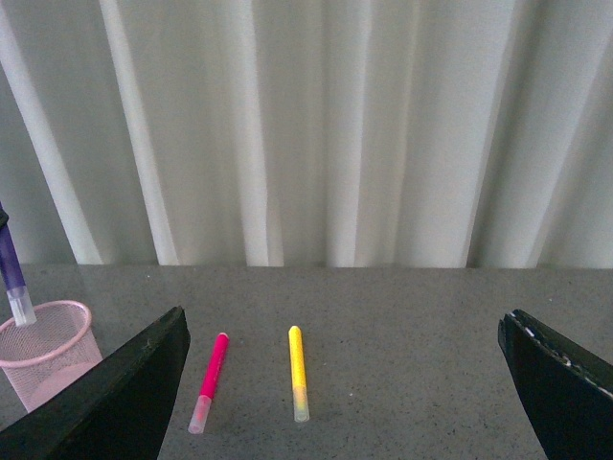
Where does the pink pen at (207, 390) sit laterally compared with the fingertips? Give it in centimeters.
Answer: 11.8 cm left
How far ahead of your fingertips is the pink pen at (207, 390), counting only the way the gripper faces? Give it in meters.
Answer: 0.199 m
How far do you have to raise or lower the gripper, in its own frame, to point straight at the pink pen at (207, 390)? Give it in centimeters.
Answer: 28.8 cm down
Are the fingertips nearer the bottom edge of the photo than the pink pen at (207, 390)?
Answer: no
